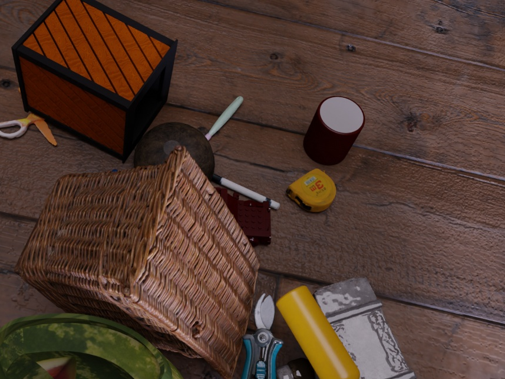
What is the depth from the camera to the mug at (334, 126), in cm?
84.4
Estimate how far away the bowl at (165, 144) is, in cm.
78.4
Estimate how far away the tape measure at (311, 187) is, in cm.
81.3
